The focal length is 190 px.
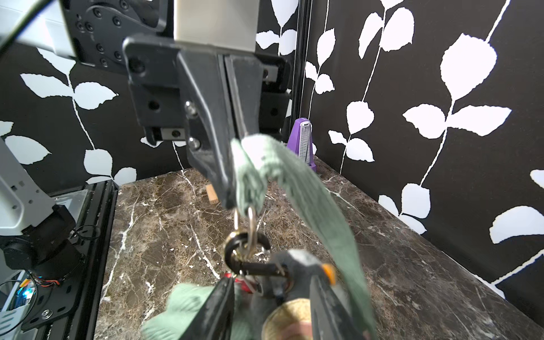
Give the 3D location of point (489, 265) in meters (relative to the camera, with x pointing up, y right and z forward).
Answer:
(-0.173, 0.453, 0.391)

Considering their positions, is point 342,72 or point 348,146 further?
point 348,146

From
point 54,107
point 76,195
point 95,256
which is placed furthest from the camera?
point 76,195

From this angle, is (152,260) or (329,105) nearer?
(152,260)

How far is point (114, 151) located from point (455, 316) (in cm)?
93.7

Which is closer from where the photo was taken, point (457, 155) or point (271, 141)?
point (271, 141)

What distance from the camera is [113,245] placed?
1.472 ft

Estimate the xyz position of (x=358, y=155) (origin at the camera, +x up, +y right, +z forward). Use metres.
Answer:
(0.057, 0.286, 0.610)

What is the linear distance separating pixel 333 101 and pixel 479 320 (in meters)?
0.59

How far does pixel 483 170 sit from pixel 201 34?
1.702 feet

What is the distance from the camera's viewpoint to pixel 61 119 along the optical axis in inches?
20.59

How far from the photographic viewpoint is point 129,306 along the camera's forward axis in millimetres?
351

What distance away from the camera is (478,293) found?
38.0 centimetres

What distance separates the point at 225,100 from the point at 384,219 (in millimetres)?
572

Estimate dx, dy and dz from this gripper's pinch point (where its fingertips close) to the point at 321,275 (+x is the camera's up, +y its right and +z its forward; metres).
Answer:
(0.001, 0.027, 0.006)

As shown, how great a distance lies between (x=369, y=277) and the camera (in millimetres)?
402

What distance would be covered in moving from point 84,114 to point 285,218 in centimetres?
63.1

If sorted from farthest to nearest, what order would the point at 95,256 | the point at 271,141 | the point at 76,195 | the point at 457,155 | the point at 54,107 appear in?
the point at 76,195 → the point at 54,107 → the point at 95,256 → the point at 457,155 → the point at 271,141

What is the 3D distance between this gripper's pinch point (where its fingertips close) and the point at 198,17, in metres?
0.13

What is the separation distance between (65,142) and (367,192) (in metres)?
0.92

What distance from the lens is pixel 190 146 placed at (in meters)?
0.11

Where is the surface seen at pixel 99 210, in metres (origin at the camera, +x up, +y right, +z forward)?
(-0.094, -0.477, 0.535)

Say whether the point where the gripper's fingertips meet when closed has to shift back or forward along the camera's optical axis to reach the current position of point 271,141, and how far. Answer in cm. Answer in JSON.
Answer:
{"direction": "back", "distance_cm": 2.2}

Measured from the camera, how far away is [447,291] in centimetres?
38.2

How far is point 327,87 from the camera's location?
65.5cm

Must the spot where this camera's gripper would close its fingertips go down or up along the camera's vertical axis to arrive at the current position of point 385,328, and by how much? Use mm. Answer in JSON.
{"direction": "down", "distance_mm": 200}

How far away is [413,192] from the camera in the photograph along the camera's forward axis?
1.597 feet
